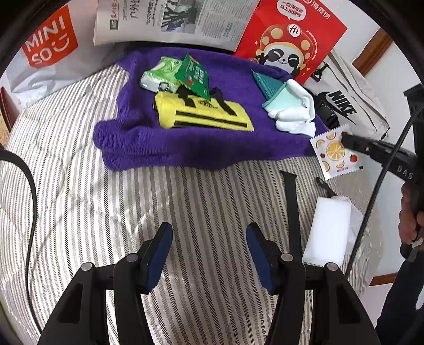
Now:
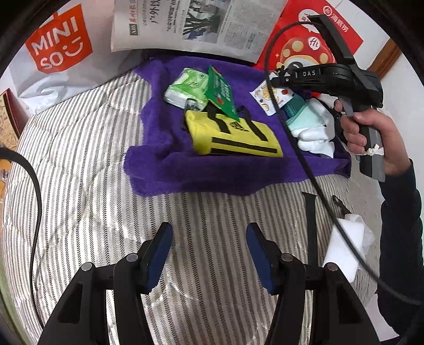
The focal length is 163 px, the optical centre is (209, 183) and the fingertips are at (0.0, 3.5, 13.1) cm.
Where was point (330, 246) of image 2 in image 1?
[315, 228]
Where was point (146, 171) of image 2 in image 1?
[114, 144]
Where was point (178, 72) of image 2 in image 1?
[156, 61]
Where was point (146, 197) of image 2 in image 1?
[116, 171]
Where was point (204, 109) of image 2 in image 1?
[177, 91]
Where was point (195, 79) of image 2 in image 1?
[170, 66]
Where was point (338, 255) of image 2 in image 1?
[324, 236]
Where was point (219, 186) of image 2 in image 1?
[187, 160]
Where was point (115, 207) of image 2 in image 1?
[89, 181]
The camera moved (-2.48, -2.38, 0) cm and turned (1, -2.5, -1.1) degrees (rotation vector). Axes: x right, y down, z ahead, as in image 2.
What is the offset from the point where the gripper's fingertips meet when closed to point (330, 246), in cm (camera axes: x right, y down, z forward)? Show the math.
Match in image 1: (315, 228)
Lens distortion: too large to triangulate
Estimated depth ≈ 14.8 cm
Right of the camera ≈ 14.9 cm
Down from the camera ≈ 7.7 cm
From the fingertips = (right, down, depth) − fingertips = (14.9, 7.7, 14.8) − (0.0, 3.5, 13.1) = (14.9, 4.2, 1.7) cm
Is that point where the fingertips would close? no
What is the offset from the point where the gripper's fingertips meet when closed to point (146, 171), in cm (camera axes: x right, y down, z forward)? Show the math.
Match in image 1: (114, 144)
Lens distortion: too large to triangulate
Estimated depth ≈ 11.2 cm
Right of the camera ≈ -4.5 cm
Down from the camera ≈ -0.9 cm
From the fingertips = (right, down, depth) − fingertips = (-4.5, -0.9, 11.2) − (0.0, 3.5, 13.1) = (-4.5, -4.4, -1.9) cm
Is that point where the fingertips would close? no
